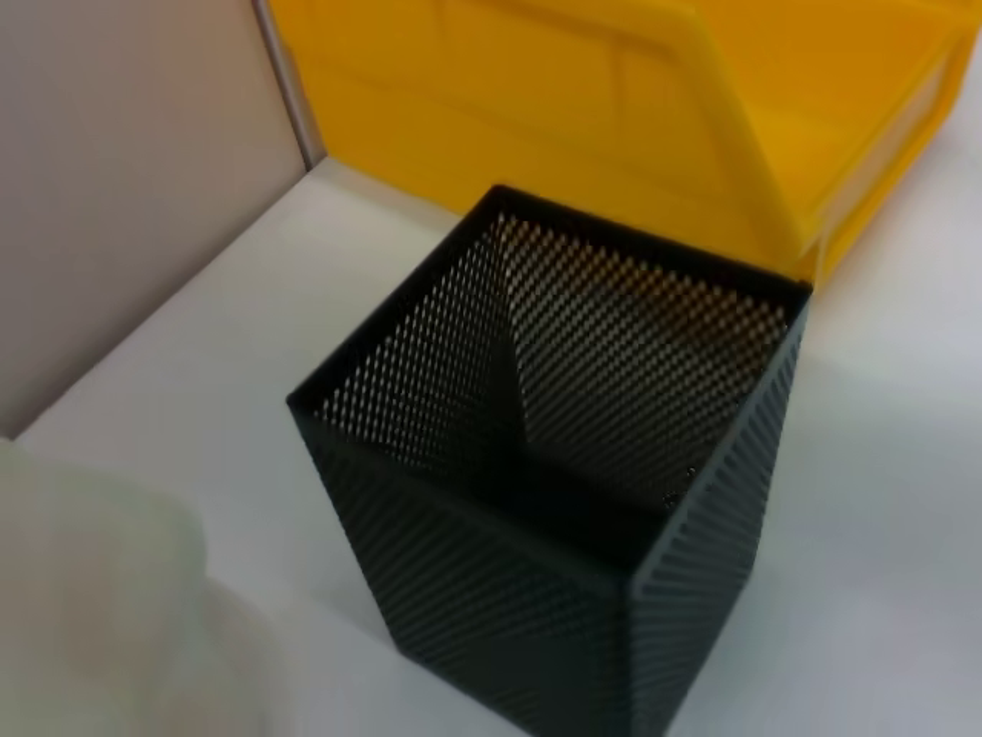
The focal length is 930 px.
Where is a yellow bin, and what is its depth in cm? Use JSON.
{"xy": [738, 129], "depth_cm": 23.9}
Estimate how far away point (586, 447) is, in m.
0.259
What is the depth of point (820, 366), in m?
0.297
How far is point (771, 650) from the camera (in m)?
0.241
